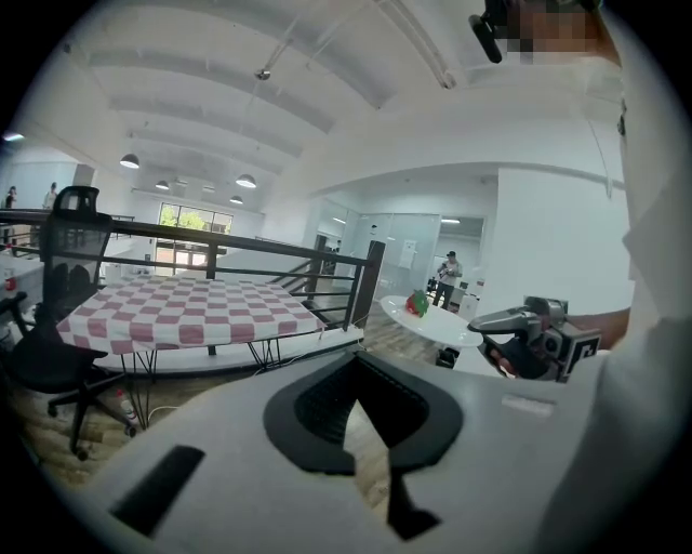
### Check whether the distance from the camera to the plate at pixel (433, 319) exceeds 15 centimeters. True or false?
True

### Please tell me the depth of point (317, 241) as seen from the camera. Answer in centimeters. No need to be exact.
314

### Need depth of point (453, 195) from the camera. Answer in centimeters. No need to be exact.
310

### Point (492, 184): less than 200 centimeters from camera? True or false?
False

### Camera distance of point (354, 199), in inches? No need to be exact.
190

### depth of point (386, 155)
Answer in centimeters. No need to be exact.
196

